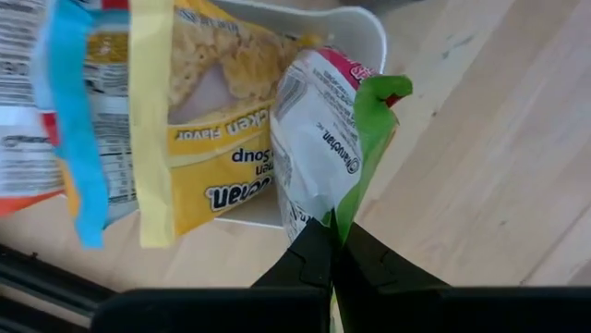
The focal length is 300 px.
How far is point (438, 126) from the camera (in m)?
0.268
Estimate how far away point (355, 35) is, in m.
0.179
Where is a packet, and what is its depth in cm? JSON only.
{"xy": [333, 118], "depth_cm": 9.7}
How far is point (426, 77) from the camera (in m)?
0.255
